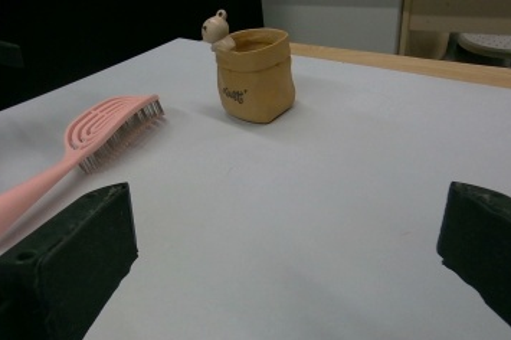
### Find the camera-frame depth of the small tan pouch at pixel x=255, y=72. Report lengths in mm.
293 mm.

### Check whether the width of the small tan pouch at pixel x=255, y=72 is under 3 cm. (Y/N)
N.

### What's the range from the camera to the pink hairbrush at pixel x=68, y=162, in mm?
293 mm.

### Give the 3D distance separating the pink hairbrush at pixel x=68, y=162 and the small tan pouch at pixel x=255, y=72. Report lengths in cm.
19 cm.

